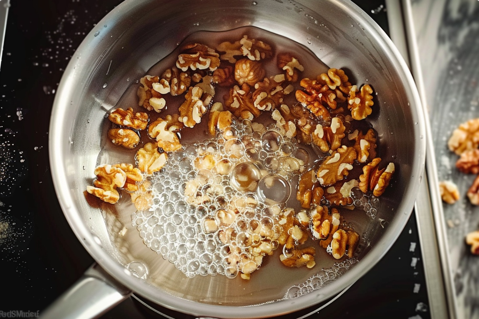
Taking its longest dimension, the candied walnut at (197, 57) measures about 2.8 centimetres.
The physical width of the candied walnut at (197, 57) comes out to 1.7 centimetres.
Looking through the camera, the candied walnut at (197, 57) is about 32.0 centimetres away.
